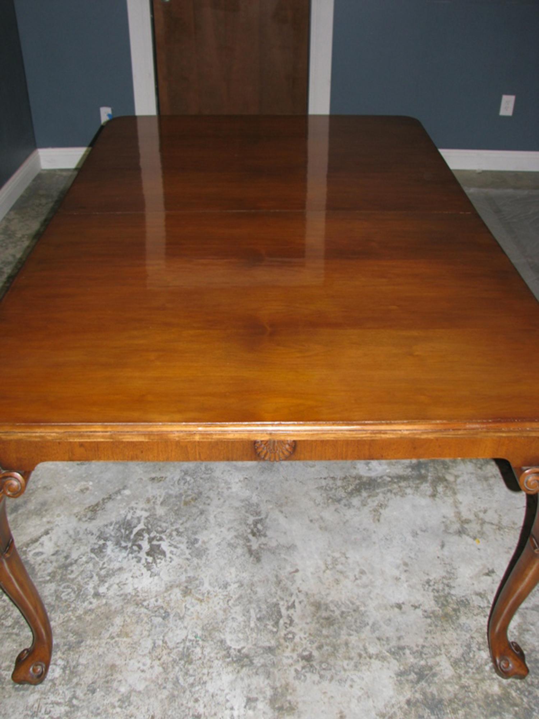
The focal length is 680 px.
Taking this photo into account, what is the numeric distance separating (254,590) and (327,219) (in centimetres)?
105

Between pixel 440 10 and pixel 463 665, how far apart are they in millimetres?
3656

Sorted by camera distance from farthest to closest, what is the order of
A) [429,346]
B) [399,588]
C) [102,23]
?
[102,23], [399,588], [429,346]

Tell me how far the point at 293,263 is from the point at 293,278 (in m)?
0.09

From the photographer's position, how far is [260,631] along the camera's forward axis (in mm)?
1626

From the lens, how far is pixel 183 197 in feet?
6.98

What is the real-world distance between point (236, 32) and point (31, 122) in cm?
136

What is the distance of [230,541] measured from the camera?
1868 millimetres

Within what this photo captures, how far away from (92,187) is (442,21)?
2.75 meters

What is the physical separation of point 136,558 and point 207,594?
228 millimetres

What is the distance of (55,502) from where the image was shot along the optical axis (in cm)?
200

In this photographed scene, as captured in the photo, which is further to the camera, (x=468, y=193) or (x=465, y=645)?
(x=468, y=193)

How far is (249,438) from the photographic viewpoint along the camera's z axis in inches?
47.1

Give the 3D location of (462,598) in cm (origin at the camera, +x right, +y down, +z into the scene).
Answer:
(49, 60, 172)

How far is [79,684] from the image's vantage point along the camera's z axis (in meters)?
1.51

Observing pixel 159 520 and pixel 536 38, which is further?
pixel 536 38

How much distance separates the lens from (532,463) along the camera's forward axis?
1271 millimetres

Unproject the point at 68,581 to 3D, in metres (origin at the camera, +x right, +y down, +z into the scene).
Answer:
(-0.51, 0.57, 1.75)

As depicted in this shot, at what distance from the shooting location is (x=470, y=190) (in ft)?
13.5

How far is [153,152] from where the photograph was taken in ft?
8.21

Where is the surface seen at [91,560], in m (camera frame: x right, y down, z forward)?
(-0.47, 0.53, 1.81)

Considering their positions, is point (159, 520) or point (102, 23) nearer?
point (159, 520)

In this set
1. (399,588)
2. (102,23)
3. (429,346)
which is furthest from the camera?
(102,23)
